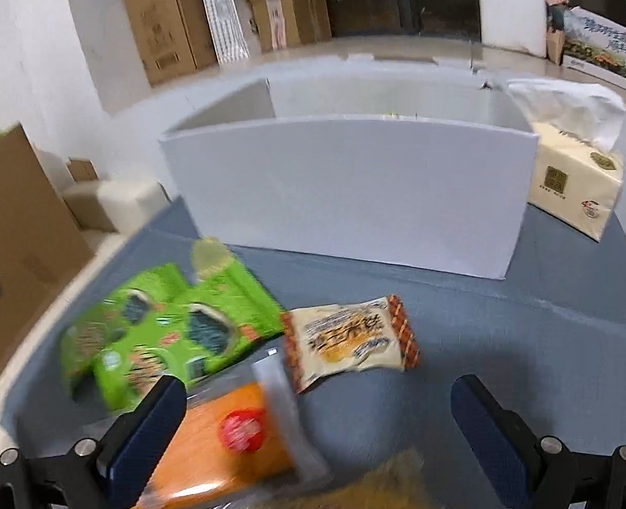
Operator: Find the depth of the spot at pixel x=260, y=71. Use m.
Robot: 0.477 m.
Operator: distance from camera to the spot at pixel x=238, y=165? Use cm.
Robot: 22.9 cm.
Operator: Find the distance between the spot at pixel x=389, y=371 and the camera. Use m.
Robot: 0.180 m.
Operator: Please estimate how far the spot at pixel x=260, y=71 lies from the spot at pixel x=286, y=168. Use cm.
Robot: 37.1 cm.
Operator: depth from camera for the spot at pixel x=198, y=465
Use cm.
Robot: 13.6 cm.
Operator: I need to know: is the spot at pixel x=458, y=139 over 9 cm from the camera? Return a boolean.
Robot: True
